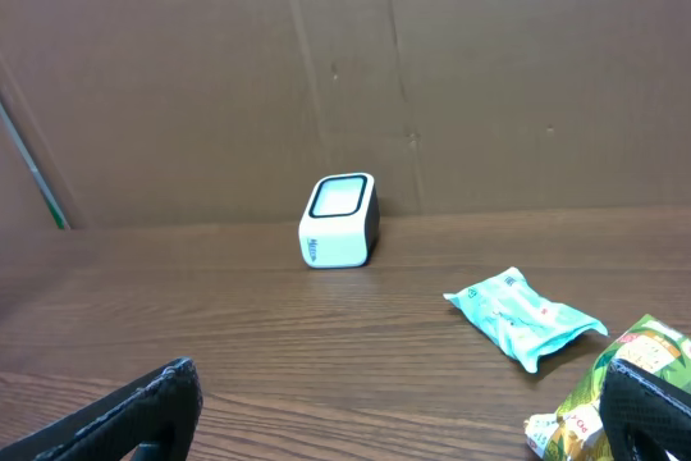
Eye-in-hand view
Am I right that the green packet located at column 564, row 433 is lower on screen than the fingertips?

yes

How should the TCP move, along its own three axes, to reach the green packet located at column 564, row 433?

9.4 centimeters right, 13.1 centimeters down and 9.3 centimeters forward

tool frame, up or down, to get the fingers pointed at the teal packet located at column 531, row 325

down

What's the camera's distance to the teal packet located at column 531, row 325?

35.0 centimeters

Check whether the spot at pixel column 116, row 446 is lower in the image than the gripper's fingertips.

yes

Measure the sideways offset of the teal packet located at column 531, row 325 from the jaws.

11.1 centimeters right

